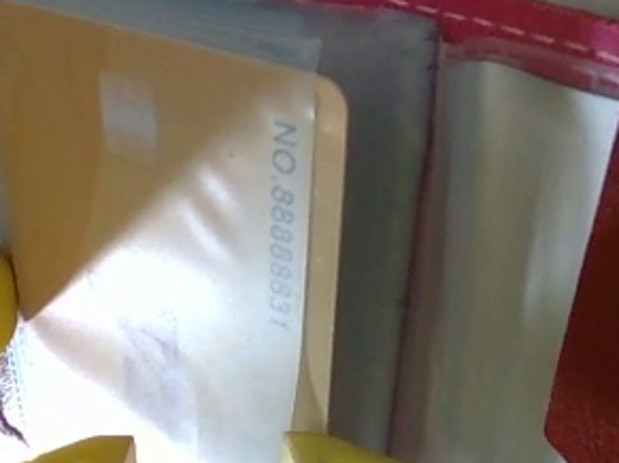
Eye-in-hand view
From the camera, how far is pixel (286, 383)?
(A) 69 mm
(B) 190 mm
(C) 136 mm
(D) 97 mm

(D)

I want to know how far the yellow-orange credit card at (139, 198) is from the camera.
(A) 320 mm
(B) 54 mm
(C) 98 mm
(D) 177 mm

(C)

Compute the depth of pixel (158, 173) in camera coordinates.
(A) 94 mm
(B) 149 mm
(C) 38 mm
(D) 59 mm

(A)

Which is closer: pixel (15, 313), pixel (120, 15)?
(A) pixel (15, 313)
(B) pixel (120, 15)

(B)

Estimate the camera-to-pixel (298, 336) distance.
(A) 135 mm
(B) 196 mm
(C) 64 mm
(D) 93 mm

(D)

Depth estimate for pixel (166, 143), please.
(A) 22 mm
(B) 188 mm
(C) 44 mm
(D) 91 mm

(D)

